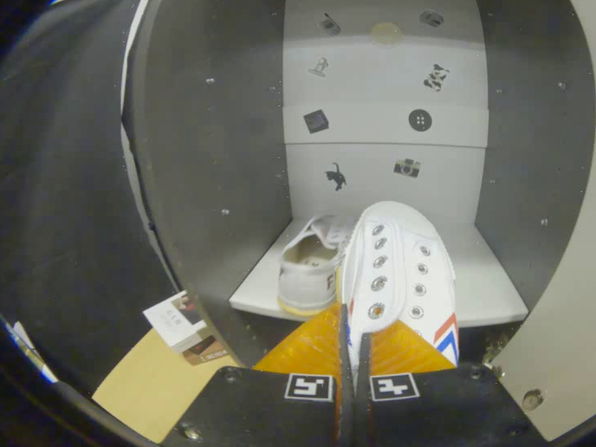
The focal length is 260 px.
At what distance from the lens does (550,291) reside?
15.3 centimetres

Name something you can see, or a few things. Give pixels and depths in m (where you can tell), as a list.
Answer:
- cabinet shelf (495, 286): 0.236 m
- small box (184, 326): 0.488 m
- held white shoe (401, 273)
- small stickers (420, 120): 0.342 m

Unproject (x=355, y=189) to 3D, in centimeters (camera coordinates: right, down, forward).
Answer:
(9.6, -6.6, 42.9)

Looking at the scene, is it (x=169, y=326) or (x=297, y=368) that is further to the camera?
(x=169, y=326)

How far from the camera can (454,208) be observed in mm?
388

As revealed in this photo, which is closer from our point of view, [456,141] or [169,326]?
[456,141]

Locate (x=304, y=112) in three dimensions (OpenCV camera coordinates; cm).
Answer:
(0.4, -20.9, 39.6)

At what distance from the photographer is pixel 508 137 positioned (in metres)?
0.25

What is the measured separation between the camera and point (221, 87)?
0.25 m

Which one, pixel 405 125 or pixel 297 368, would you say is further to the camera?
pixel 405 125

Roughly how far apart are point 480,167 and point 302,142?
0.31 m

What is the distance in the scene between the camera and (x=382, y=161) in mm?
393

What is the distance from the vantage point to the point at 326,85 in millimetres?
364

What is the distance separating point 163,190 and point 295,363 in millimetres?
187

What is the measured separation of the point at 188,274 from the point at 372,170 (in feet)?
1.07

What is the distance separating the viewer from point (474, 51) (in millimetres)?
255

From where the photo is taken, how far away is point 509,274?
0.24m

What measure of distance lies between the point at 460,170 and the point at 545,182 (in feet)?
0.63
